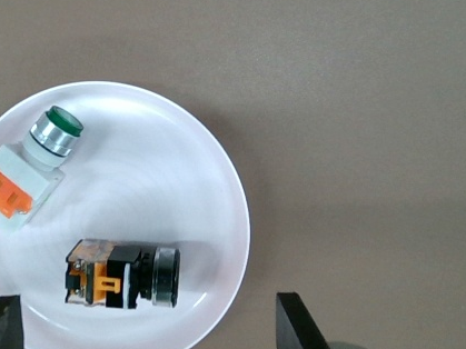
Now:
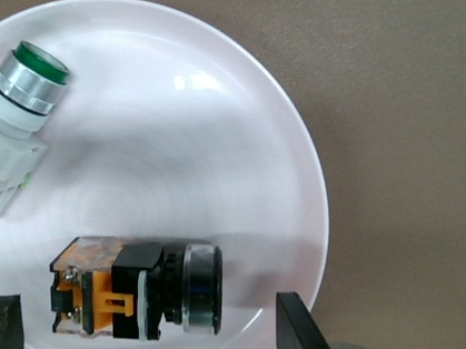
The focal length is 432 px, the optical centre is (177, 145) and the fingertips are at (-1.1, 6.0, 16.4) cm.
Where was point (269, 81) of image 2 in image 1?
[216, 145]
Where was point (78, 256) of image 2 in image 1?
[84, 252]
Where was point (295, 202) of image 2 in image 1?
[230, 221]
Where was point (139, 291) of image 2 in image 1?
[125, 277]
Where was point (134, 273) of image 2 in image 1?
[122, 265]
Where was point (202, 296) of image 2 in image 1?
[165, 281]
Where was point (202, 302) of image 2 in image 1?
[165, 285]
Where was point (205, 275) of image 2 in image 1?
[168, 268]
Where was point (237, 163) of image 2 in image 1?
[193, 194]
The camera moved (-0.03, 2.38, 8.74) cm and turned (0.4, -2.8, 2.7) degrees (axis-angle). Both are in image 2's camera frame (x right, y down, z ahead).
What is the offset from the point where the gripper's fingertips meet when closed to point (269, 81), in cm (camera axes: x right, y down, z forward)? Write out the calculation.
In image 1: (216, 145)
Lens distortion: small
Corrected for the turn = (216, 145) rotated by (-0.4, 2.8, -2.7) degrees = (237, 146)
Shift in y = 146 - 81 = 65 px
Pixels from centre = 146 - 145 = 1 px
Depth = (focal length * move down - pixels from centre * move ahead) / shift = (432 * 2.38 - 1 * 8.74) / 65 = (1028.16 - 8.74) / 65 = 1019.42 / 65 = 15.7 cm
Right of the camera = (x - centre x) * depth / focal length = (269 - 177) * 15.7 / 432 = 3.3 cm
Down from the camera = (y - centre y) * depth / focal length = (81 - 145) * 15.7 / 432 = -2.3 cm
Offset = (right, down, depth) - fingertips = (3.3, -2.3, 15.7) - (-1.1, 6.0, 16.4) = (4.4, -8.3, -0.7) cm
Between the fingers? no
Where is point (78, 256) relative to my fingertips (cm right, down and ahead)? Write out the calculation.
In image 1: (84, 252)
Lens distortion: small
Corrected for the turn = (84, 252) rotated by (-0.4, 2.8, -2.7) degrees = (111, 258)
Shift in x = 111 - 78 = 33 px
Pixels from centre = 111 - 177 = -66 px
Depth = (focal length * move right - pixels from centre * move ahead) / shift = (432 * (-0.03) - (-66) * 8.74) / 33 = (-12.96 - (-576.84)) / 33 = 563.88 / 33 = 17.1 cm
Right of the camera = (x - centre x) * depth / focal length = (78 - 177) * 17.1 / 432 = -3.9 cm
Down from the camera = (y - centre y) * depth / focal length = (256 - 145) * 17.1 / 432 = 4.4 cm
Offset = (right, down, depth) - fingertips = (-3.9, 4.4, 17.1) - (-1.1, 6.0, 16.4) = (-2.8, -1.6, 0.7) cm
Between the fingers? maybe
